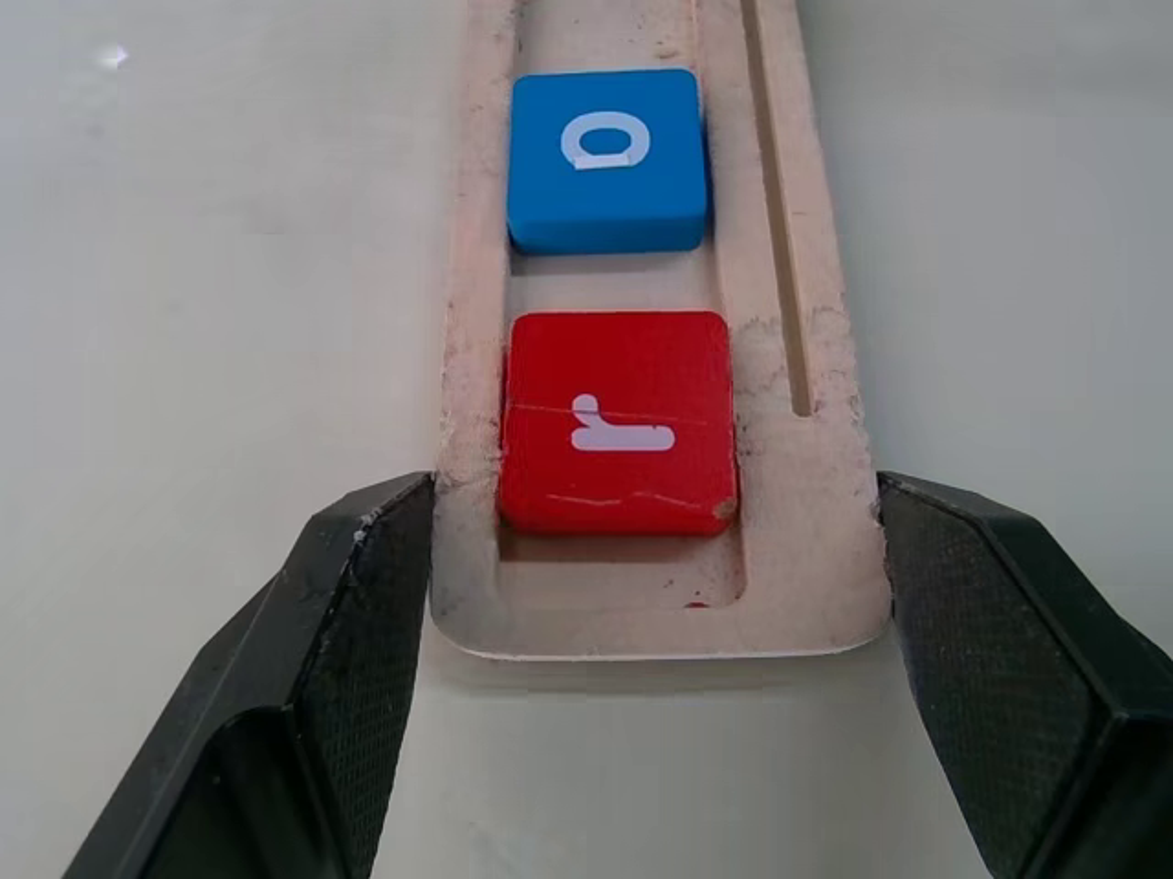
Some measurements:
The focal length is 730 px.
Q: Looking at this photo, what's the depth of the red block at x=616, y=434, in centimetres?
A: around 10.0 cm
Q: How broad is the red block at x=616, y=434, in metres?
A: around 0.031 m
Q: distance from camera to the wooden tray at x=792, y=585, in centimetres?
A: around 9.7 cm
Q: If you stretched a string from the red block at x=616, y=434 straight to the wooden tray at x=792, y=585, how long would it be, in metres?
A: around 0.031 m
